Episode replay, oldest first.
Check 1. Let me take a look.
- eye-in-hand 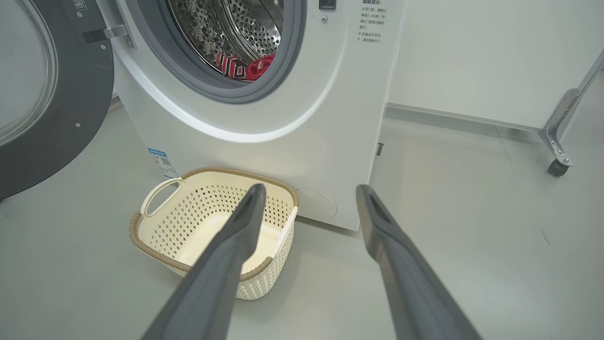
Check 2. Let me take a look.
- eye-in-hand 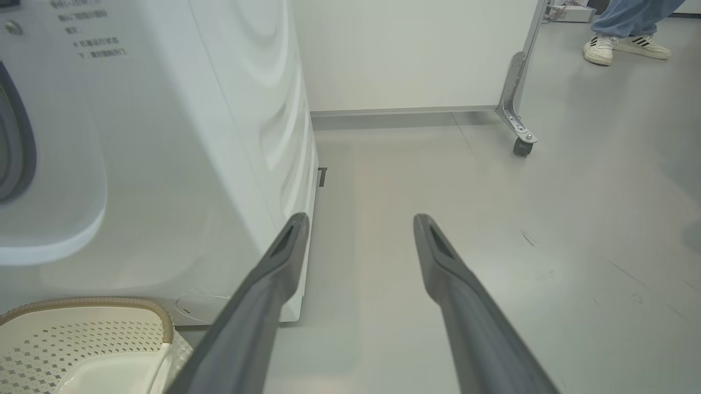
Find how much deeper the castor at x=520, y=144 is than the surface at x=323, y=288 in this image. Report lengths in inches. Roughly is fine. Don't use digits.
nine inches

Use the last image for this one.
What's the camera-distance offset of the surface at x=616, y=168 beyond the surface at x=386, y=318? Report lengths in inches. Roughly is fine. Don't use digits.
nine inches

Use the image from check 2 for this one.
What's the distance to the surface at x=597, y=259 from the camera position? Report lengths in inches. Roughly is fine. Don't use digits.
nineteen inches

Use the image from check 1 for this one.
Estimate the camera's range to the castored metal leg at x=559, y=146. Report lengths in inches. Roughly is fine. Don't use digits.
twenty-eight inches

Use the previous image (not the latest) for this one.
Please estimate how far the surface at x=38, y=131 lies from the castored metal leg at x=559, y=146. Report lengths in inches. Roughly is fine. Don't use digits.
fifty-two inches

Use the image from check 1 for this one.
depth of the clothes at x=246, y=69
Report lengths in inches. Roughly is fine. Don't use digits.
nineteen inches

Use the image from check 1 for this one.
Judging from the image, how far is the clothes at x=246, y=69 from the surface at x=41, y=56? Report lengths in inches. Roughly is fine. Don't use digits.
thirteen inches

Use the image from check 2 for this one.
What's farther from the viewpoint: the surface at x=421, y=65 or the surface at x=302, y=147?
the surface at x=421, y=65

